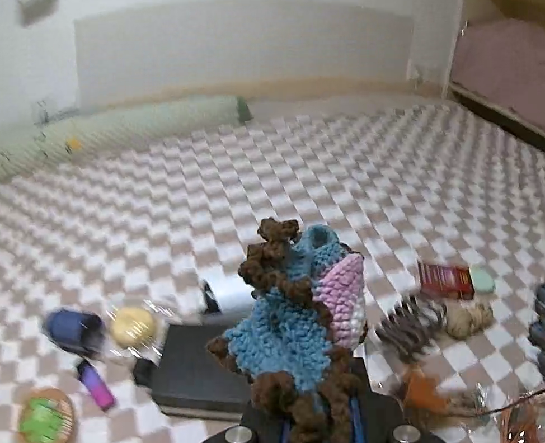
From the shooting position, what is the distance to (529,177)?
0.792m

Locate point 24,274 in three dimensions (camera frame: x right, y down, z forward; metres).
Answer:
(-0.467, 0.072, 0.514)

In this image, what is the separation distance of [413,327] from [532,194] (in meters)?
0.640

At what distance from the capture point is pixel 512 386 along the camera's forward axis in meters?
0.321

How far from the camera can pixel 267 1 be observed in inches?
37.28

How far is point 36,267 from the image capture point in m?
0.531

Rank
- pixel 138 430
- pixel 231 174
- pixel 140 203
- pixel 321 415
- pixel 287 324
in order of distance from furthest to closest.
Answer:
pixel 231 174 → pixel 140 203 → pixel 138 430 → pixel 287 324 → pixel 321 415

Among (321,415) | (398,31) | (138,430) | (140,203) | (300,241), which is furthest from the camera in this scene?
(398,31)

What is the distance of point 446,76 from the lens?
1298 mm

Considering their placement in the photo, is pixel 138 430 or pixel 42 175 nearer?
pixel 138 430

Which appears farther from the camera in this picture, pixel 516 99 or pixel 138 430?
pixel 516 99

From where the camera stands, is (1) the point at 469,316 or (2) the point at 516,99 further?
(2) the point at 516,99

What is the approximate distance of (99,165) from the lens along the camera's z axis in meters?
0.834

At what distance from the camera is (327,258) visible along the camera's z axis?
12.5cm

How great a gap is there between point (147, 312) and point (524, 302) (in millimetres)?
571

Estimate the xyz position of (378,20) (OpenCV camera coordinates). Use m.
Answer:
(0.353, -0.766, 1.079)

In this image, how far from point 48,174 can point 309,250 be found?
96.3 centimetres

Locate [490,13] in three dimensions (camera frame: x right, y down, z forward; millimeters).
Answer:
(900, -999, 1106)

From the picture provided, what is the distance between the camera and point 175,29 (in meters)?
0.916

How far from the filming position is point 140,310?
421 millimetres

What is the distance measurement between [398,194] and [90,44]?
97.3 centimetres

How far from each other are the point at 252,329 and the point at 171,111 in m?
0.962

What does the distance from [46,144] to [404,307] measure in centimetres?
100.9
